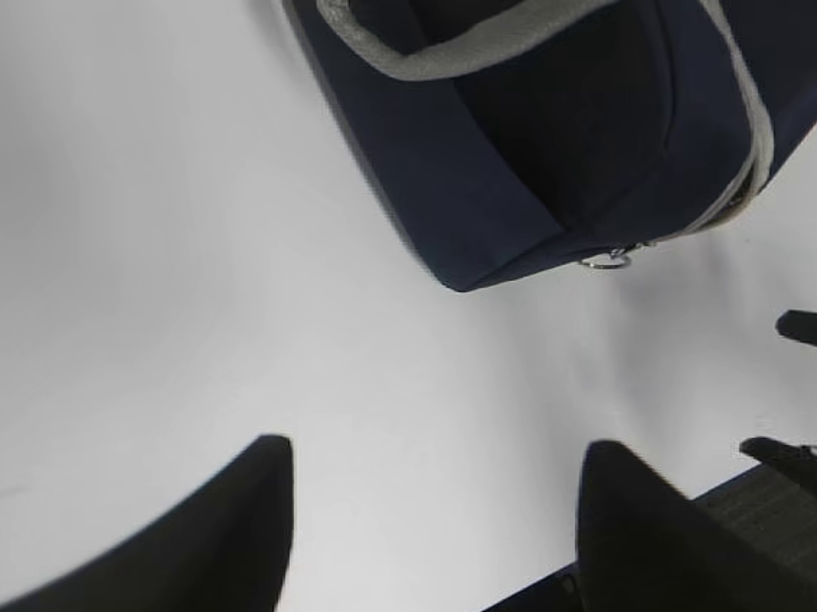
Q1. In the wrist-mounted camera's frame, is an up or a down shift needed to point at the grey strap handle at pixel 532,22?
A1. Up

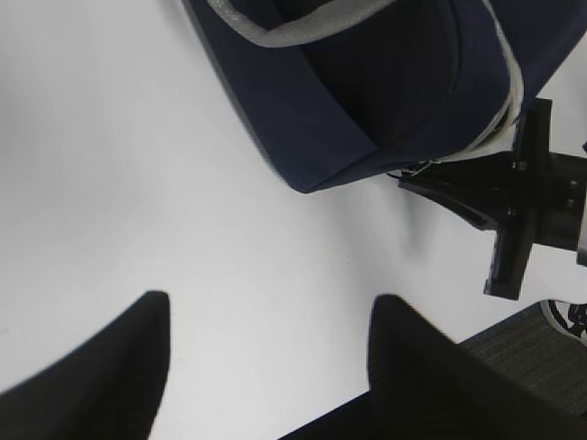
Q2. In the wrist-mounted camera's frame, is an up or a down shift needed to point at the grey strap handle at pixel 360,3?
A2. Up

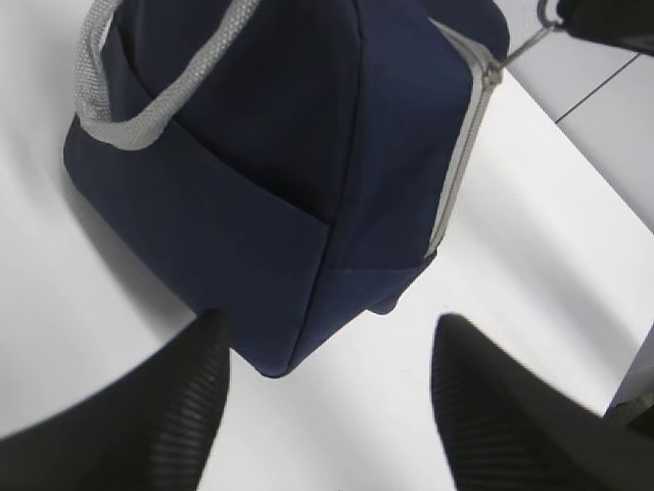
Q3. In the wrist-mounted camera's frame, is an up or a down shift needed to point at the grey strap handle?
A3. Up

